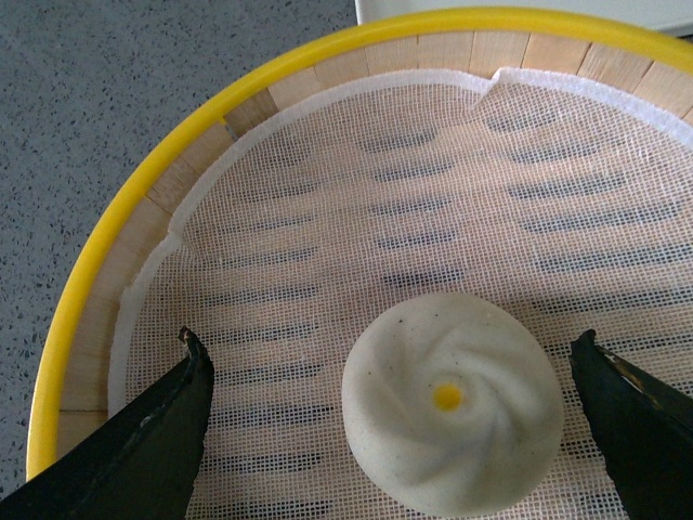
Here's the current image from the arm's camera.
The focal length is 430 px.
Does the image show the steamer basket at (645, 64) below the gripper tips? no
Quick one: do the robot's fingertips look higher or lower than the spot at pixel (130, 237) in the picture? lower
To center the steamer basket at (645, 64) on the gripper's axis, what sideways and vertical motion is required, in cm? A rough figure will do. right by 8 cm; up by 6 cm
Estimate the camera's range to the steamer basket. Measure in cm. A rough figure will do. 13 cm
